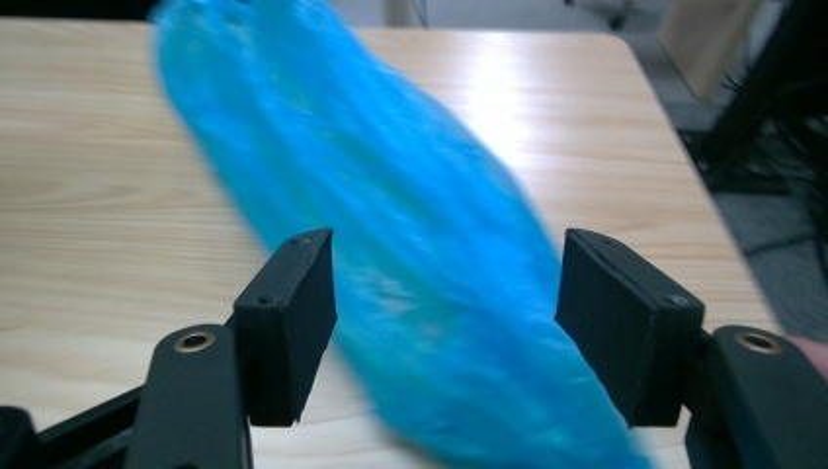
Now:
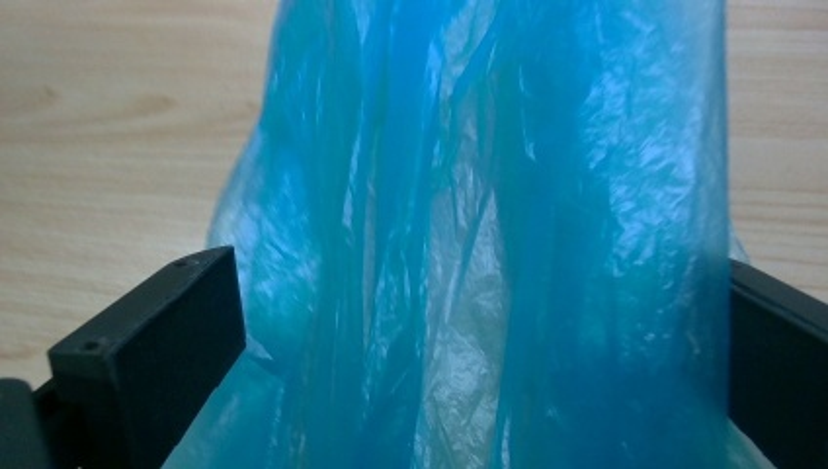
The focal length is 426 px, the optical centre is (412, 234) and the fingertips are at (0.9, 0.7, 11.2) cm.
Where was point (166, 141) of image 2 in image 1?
[130, 211]
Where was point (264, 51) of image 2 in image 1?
[194, 160]
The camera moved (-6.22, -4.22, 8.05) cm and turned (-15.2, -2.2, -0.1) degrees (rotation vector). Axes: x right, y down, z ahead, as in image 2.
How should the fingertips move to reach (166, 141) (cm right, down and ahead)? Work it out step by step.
In image 1: (130, 211)
Lens distortion: small
Corrected for the turn = (130, 211) rotated by (15.2, 2.2, 0.1) degrees = (140, 95)
Shift in y = 95 − 141 = -46 px
Pixels from centre = 95 − 234 = -139 px
Depth = (focal length × move down − pixels from centre × move ahead) / shift = (426 × (-4.22) − (-139) × 8.05) / (-46) = (-1797.72 − (-1118.95)) / (-46) = -678.77 / (-46) = 14.8 cm
Right of the camera = (x − centre x) × depth / focal length = (166 − 412) × 14.8 / 426 = -8.5 cm
Down from the camera = (y − centre y) × depth / focal length = (141 − 234) × 14.8 / 426 = -3.2 cm
From the fingertips = (right, down, depth) − fingertips = (-8.5, -3.2, 14.8) − (0.9, 0.7, 11.2) = (-9.4, -3.9, 3.6) cm
Would the fingertips close on that exact spot? no
